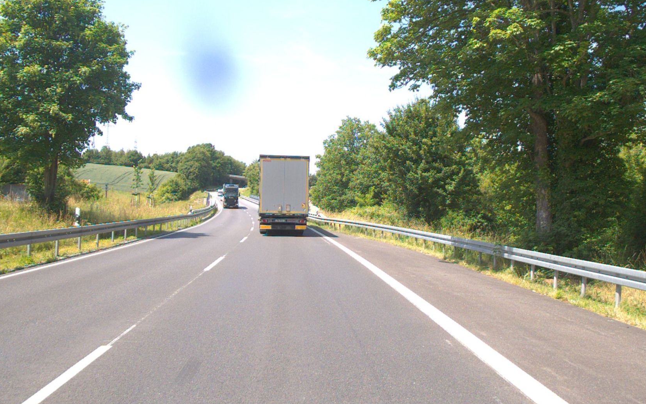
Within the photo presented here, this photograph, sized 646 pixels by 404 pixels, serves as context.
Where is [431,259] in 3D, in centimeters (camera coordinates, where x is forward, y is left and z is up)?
(1928, -335, -167)

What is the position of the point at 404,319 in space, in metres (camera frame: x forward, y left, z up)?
(8.19, -1.06, -1.47)

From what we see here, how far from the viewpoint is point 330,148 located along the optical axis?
77.8 meters

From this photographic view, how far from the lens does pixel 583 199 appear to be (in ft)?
55.7

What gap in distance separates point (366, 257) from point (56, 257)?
8.38m

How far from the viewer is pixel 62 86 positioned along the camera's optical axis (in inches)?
1041

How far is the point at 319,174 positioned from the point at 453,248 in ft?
187

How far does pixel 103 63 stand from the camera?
2784cm

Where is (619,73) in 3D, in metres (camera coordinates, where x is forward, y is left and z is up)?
(14.96, -7.09, 2.93)

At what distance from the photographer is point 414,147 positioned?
3625 centimetres

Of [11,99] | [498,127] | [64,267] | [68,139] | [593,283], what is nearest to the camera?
[64,267]

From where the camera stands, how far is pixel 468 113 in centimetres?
1850

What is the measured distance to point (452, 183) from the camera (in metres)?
35.2

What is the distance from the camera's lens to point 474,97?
57.7 feet

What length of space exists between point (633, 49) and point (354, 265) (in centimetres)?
850

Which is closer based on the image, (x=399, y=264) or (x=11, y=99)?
(x=399, y=264)

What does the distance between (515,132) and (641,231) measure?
1052 cm

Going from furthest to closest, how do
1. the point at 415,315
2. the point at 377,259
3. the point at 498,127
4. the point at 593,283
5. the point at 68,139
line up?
1. the point at 68,139
2. the point at 498,127
3. the point at 377,259
4. the point at 593,283
5. the point at 415,315

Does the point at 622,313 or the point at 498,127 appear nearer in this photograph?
the point at 622,313

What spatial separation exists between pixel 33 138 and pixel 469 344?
25.6m

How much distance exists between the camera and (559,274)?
1426 centimetres

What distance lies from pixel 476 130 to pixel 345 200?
57.4 metres
